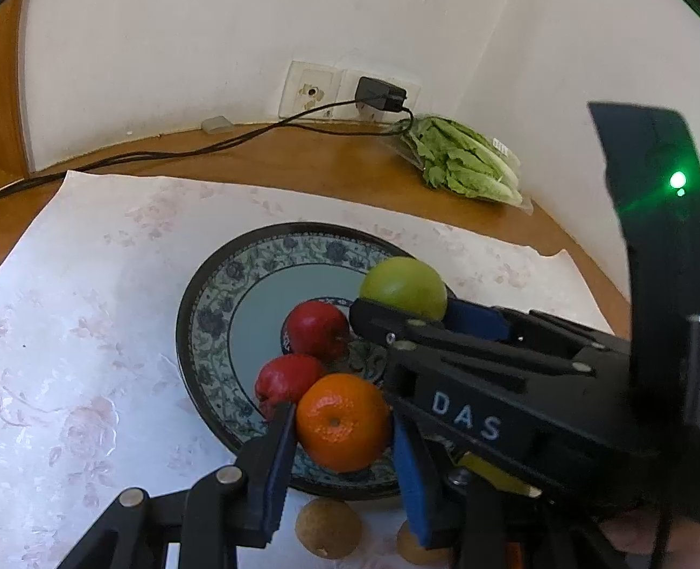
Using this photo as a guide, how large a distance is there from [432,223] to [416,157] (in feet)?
0.41

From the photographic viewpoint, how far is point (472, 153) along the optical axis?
41.8 cm

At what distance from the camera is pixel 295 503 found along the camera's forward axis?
11.8 cm

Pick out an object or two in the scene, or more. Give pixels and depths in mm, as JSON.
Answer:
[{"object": "orange", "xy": [341, 420], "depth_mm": 101}]

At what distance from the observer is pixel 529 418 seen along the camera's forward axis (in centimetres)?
6.2

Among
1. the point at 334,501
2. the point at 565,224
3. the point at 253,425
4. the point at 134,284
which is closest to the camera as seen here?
the point at 334,501

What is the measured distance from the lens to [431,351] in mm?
93

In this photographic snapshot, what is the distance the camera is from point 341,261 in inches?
8.91

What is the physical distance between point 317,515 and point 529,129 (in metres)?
0.69

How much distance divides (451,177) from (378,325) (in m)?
0.34

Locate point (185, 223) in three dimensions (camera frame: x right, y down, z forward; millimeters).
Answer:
(-121, -48, 222)

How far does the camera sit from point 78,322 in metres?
0.14

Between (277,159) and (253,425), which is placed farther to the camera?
(277,159)

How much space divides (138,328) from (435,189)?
36.9 centimetres

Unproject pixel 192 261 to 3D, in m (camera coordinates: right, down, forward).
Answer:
(-0.101, -0.017, 0.197)

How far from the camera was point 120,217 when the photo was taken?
0.676 ft

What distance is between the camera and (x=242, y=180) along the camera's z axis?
11.43 inches

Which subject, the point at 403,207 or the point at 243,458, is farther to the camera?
the point at 403,207
